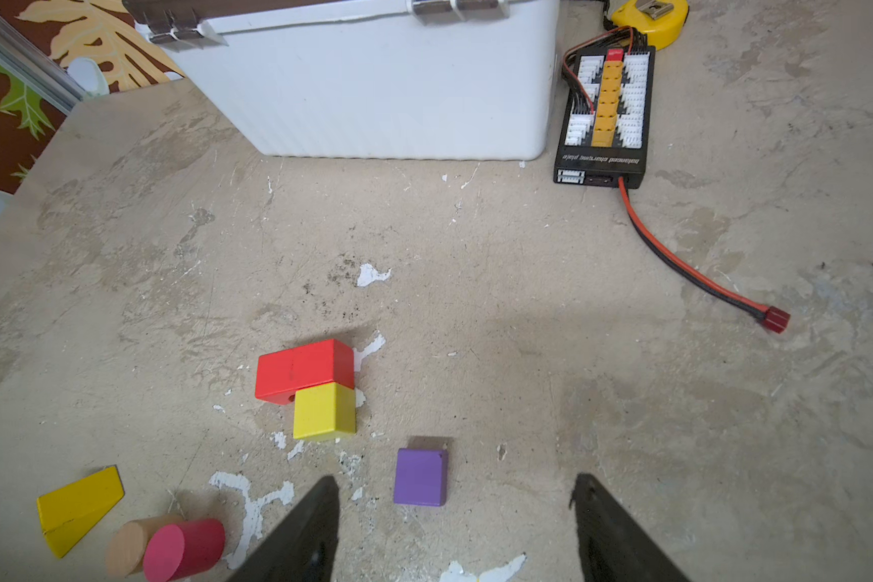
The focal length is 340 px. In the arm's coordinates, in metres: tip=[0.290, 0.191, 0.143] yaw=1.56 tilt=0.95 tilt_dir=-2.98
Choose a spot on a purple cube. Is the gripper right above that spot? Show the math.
Purple cube: pixel (420, 470)
Spot straight below the gripper: (500, 487)
Gap right in the picture: about -0.047 m
Gap up in the picture: about 0.008 m
Picture right, in the arm's axes = (cos(yaw), sin(yaw)) = (cos(1.56), sin(1.56)) = (0.011, 1.000)
Picture up, in the arm's axes = (-sin(yaw), cos(yaw)) = (-1.000, 0.011)
Move = gap right * picture right + gap up * picture up = -0.047 * (0.011, 1.000) + 0.008 * (-1.000, 0.011) = (-0.009, -0.047) m
New position = tip + move = (0.290, 0.191) + (-0.009, -0.047) = (0.281, 0.144) m
Length of the move = sqrt((-0.009)^2 + (-0.047)^2) = 0.048 m
Lined up (within 0.02 m)? 0.048 >= 0.02, so no
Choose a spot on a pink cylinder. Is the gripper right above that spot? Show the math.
Pink cylinder: pixel (184, 550)
Spot straight below the gripper: (500, 487)
Gap right in the picture: about -0.192 m
Gap up in the picture: about -0.032 m
Picture right, in the arm's axes = (cos(yaw), sin(yaw)) = (cos(1.56), sin(1.56)) = (0.011, 1.000)
Picture up, in the arm's axes = (-sin(yaw), cos(yaw)) = (-1.000, 0.011)
Move = gap right * picture right + gap up * picture up = -0.192 * (0.011, 1.000) + (-0.032) * (-1.000, 0.011) = (0.030, -0.192) m
New position = tip + move = (0.290, 0.191) + (0.030, -0.192) = (0.320, -0.001) m
Length of the move = sqrt(0.030^2 + (-0.192)^2) = 0.194 m
Lined up (within 0.02 m)? 0.194 >= 0.02, so no
